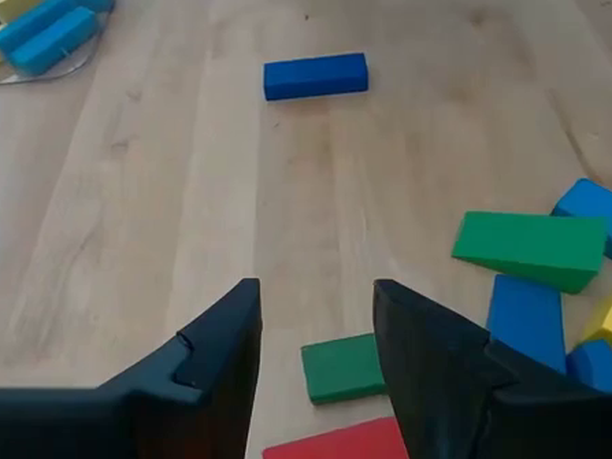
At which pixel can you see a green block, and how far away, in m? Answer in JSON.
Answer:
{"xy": [344, 366], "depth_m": 0.198}

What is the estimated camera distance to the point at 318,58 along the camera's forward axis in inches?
12.22

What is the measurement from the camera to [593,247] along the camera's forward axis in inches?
8.09

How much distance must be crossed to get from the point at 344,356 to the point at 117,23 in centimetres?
35.9

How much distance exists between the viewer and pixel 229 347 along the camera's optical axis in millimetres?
70

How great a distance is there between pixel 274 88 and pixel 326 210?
0.10 metres

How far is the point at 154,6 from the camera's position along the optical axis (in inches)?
15.59

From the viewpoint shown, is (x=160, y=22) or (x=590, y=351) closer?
(x=590, y=351)

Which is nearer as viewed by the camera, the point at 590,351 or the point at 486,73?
the point at 590,351

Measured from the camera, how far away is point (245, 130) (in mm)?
300

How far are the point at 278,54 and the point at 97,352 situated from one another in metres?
0.25

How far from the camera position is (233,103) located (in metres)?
0.32

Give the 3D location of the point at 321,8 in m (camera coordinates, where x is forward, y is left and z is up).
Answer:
(0.366, -0.012, 0.182)

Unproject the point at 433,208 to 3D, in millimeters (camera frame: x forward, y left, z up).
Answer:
(253, -70, 12)

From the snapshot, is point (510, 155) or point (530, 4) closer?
point (510, 155)

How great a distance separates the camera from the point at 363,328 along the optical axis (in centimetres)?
22.0

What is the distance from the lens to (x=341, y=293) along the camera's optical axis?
0.23 m

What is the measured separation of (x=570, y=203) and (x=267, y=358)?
0.557 feet
